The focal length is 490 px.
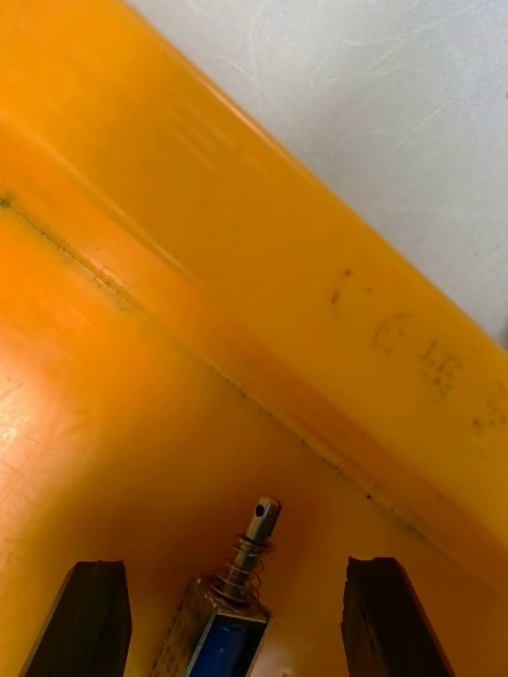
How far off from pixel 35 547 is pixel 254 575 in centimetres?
4.8

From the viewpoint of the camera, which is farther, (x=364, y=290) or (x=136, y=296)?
(x=136, y=296)

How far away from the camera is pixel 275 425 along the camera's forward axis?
0.114m

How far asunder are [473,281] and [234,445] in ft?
0.237

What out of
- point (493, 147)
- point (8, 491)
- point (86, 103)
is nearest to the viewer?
point (86, 103)

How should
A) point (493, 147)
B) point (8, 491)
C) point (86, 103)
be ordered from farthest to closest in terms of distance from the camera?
point (493, 147) > point (8, 491) > point (86, 103)

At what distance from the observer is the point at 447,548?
12.1 cm

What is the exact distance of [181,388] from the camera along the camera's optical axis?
109mm

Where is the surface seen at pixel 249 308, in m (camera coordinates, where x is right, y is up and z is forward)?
(0.000, 0.003, 0.044)

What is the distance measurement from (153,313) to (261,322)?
2.63 inches

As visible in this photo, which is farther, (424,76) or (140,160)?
(424,76)

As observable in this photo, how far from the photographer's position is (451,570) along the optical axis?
12.4cm

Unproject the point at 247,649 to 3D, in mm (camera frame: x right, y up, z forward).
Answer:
(-1, -64, 99)

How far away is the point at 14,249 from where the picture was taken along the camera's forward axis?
10.1cm

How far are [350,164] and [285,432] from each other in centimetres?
6.5

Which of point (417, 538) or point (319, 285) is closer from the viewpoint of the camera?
point (319, 285)

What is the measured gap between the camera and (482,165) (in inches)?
4.86

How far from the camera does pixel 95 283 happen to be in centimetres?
10.5

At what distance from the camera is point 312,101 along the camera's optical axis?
4.51 inches

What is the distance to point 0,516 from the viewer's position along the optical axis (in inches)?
4.03

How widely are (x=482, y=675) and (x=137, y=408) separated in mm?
113

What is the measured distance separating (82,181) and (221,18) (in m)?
0.092

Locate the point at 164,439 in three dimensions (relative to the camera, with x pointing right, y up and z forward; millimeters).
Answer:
(-20, -23, 109)
